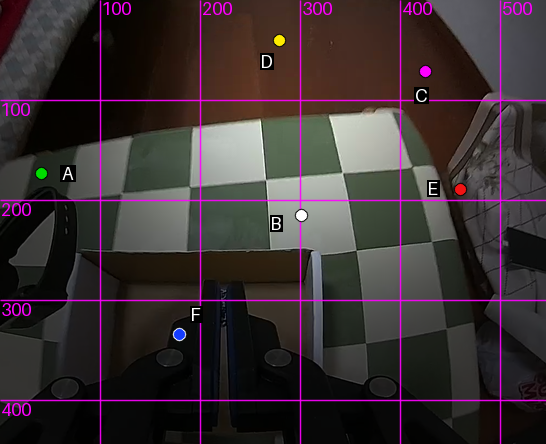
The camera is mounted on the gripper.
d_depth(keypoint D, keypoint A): 746 millimeters
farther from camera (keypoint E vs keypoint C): Keypoint C
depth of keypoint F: 92 millimeters
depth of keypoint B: 313 millimeters
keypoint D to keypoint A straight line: 1011 millimeters
